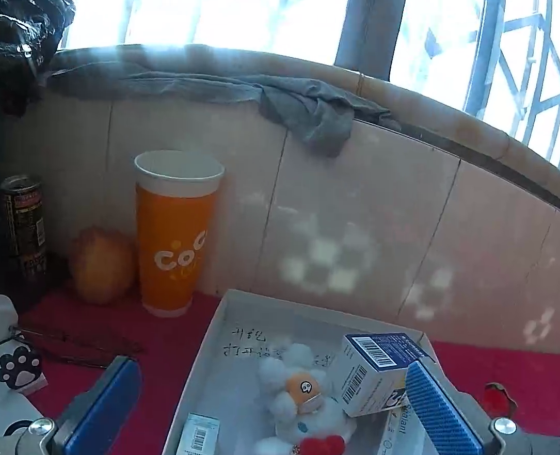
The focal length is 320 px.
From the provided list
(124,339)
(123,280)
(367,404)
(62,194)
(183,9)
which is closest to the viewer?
(367,404)

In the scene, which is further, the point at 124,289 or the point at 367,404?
the point at 124,289

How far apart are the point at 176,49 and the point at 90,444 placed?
0.358 m

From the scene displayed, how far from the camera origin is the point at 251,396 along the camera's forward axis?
0.850ft

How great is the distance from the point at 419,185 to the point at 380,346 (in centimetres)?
18.7

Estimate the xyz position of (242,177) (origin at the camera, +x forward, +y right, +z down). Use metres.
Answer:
(0.331, -0.039, -0.053)

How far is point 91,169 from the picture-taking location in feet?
1.063

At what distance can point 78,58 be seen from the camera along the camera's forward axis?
11.37 inches

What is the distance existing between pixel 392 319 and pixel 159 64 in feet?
1.395

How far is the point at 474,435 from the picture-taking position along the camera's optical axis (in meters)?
0.057

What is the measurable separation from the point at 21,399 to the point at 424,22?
2.303ft

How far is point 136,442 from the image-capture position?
186 mm

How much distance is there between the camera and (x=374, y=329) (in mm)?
351

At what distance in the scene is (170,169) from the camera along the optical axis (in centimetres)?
30.9

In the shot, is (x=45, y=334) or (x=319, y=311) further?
(x=319, y=311)

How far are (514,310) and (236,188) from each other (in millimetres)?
454

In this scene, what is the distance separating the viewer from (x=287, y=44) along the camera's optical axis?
1.506 feet

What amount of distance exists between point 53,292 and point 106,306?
0.074 metres

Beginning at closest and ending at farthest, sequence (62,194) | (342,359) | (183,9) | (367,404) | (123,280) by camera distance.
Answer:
(367,404) → (342,359) → (123,280) → (62,194) → (183,9)

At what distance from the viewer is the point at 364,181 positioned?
0.332 m

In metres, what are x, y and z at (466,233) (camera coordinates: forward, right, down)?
(0.350, 0.234, 0.002)

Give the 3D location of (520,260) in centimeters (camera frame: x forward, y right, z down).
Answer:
(36.1, 34.7, 3.6)

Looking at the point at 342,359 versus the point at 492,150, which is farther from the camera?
the point at 492,150
